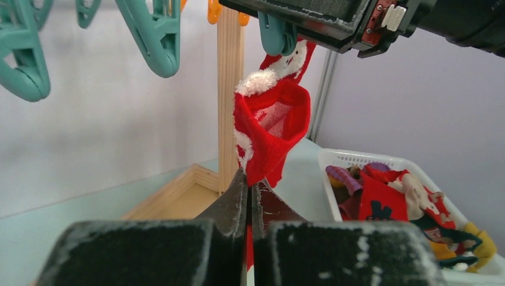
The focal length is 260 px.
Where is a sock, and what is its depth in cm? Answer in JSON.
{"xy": [272, 100], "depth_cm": 14.3}
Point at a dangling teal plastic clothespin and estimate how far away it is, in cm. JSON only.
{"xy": [277, 31], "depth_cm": 13.1}
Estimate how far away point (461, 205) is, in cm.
65.6
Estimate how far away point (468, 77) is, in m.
0.591
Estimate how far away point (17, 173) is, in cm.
47.7
